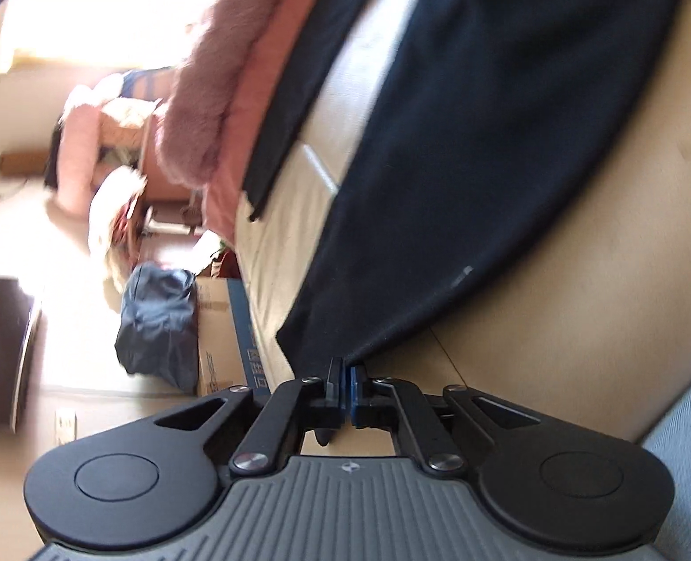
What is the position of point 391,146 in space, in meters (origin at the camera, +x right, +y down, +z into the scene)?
(0.024, -0.070, 0.161)

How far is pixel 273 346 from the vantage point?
336 mm

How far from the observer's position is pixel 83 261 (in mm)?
1296

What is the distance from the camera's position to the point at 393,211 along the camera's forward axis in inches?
6.19

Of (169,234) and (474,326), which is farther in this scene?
(169,234)

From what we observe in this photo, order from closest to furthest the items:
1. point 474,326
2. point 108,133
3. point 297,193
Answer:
point 474,326
point 297,193
point 108,133

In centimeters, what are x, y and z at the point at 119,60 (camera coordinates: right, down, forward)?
(-152.3, -149.9, 144.9)

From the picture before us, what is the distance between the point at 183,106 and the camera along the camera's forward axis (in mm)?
431

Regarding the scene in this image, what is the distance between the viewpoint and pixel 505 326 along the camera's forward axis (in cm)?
11.8

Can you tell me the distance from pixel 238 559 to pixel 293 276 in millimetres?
271

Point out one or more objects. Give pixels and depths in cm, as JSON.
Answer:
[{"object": "dark bag", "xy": [158, 319], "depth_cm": 101.2}, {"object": "salmon cover", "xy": [246, 138], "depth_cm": 45.6}, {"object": "cardboard box", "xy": [220, 332], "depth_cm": 110.8}, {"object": "cream leather sofa seat", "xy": [592, 257], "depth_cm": 8.9}]

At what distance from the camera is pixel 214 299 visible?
1.20 metres

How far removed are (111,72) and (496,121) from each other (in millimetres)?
2507

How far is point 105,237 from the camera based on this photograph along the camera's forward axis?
113.9cm

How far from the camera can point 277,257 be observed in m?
0.34

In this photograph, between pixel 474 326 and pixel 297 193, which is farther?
pixel 297 193

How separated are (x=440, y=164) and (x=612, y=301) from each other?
3.54 inches

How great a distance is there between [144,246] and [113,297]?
1.007 ft
